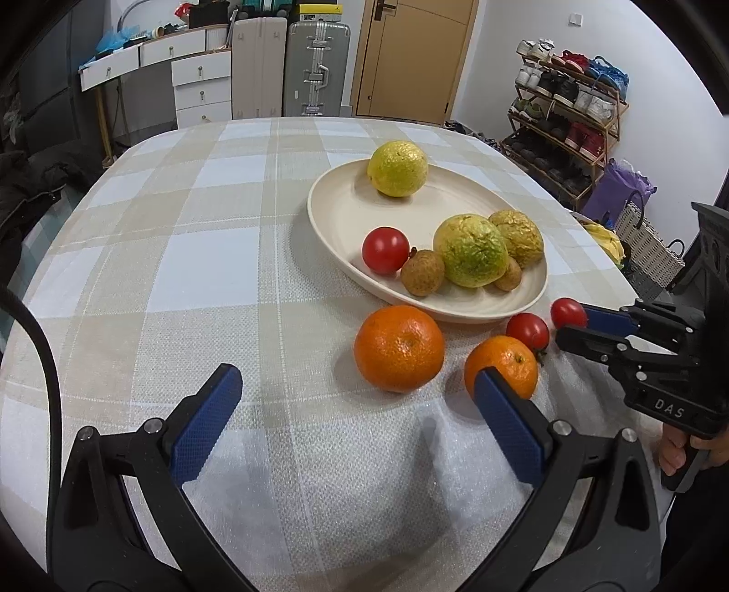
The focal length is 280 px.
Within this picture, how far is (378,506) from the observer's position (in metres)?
0.104

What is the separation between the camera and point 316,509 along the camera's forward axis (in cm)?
9.9

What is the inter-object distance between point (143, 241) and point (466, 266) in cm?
26.7

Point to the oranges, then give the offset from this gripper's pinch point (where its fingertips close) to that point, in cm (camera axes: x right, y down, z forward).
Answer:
[398, 349], offset (2.0, -0.6, -0.4)

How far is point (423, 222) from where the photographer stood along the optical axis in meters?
0.258

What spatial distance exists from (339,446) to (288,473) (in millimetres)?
29

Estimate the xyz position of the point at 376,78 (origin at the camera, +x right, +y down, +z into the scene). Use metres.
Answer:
(0.166, -1.769, 1.901)

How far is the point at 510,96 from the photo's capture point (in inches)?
63.60

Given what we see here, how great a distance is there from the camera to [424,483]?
113 millimetres

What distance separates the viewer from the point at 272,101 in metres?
1.431

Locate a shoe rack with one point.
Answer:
[569,114]

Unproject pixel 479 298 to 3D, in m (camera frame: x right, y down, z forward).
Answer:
(0.093, 0.010, 0.199)

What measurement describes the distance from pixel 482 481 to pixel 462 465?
1.6 cm

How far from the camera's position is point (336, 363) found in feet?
0.511

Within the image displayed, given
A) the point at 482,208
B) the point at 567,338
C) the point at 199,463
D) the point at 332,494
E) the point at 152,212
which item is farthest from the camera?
the point at 482,208

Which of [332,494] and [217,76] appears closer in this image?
[332,494]

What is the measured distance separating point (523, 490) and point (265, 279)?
219 millimetres

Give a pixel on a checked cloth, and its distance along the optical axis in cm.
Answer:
[205,255], 19.7 cm

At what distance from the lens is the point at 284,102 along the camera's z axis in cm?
145.6

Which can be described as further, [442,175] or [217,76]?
[217,76]
